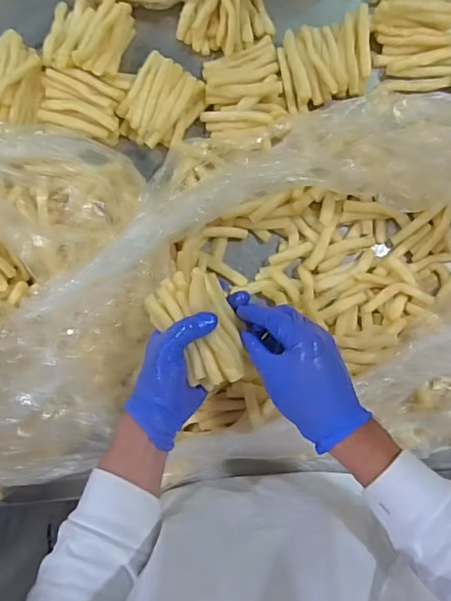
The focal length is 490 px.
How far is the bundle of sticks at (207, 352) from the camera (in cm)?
46.9
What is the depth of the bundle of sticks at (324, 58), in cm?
62.8
